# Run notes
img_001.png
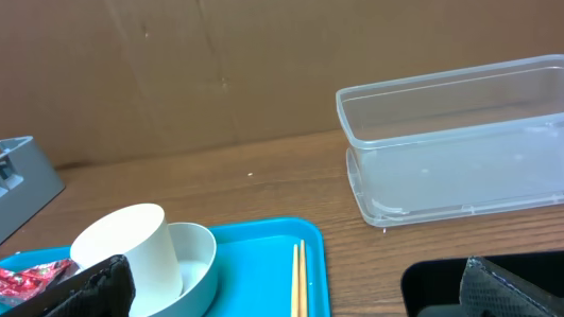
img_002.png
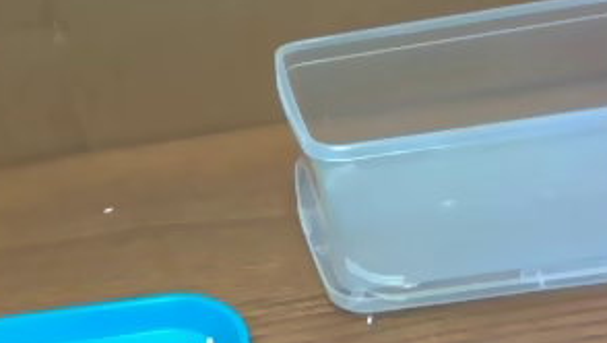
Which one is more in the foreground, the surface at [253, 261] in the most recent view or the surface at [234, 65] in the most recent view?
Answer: The surface at [253, 261] in the most recent view.
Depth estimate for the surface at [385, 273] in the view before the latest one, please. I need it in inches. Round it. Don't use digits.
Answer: Thirteen inches.
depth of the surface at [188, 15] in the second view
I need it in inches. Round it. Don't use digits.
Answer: Twenty-two inches.
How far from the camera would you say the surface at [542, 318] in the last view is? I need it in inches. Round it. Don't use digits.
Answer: Fifteen inches.
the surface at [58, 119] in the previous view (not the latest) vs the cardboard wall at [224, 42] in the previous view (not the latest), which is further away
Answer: The surface at [58, 119] in the previous view (not the latest).
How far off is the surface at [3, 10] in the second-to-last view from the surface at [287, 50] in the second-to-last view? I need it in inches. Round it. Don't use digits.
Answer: Eighteen inches.
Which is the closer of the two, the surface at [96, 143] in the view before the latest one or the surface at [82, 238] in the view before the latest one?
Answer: The surface at [82, 238] in the view before the latest one.
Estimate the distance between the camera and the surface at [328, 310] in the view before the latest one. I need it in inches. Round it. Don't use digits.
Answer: Eleven inches.
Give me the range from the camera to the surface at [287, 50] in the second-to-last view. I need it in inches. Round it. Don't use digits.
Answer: Twenty-two inches.
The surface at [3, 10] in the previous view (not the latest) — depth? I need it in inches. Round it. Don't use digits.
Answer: Twenty-two inches.
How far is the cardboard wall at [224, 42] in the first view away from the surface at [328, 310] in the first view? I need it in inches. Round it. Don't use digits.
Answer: Eighteen inches.
